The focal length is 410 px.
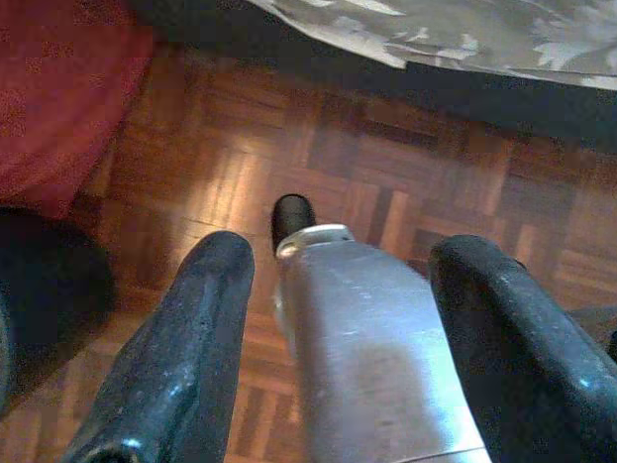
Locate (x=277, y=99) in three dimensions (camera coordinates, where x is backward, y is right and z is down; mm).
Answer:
(-630, -49, -207)

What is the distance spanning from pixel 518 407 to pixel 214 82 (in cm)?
64.1

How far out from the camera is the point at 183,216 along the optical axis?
635 mm

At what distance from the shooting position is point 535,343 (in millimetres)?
61

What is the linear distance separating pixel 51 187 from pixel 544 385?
0.621 meters

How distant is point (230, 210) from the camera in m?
0.637

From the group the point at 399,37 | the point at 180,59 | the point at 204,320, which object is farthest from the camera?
the point at 180,59

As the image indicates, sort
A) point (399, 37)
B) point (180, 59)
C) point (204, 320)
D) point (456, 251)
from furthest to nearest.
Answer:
point (180, 59) > point (399, 37) > point (456, 251) > point (204, 320)

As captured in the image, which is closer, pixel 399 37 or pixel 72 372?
pixel 399 37

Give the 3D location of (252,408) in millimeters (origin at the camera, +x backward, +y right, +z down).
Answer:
(-666, -95, 296)

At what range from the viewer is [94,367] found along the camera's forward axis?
65.1 centimetres

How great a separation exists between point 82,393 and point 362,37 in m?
0.677

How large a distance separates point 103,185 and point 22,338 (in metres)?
0.299

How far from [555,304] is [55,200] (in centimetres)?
63.6

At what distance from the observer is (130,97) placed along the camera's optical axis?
59.4cm

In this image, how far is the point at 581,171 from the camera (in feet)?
2.172

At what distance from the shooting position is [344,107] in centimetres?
63.5

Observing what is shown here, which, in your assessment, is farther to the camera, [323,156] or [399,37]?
[323,156]

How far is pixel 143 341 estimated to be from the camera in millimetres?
61

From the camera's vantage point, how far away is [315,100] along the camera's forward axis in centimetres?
63.3

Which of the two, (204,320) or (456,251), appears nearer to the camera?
(204,320)

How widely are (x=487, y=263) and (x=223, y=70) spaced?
621 millimetres

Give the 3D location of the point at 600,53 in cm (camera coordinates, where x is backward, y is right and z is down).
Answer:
(-34.1, 25.2, -15.4)
